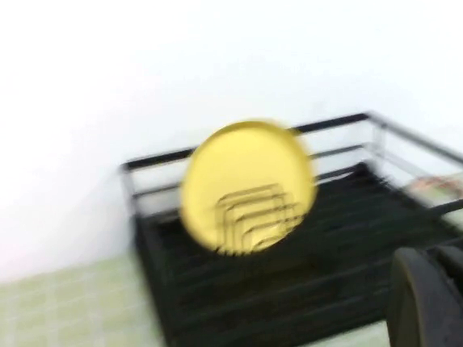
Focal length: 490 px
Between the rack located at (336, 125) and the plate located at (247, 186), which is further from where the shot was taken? rack
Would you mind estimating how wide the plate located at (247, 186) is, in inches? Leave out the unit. 7.7
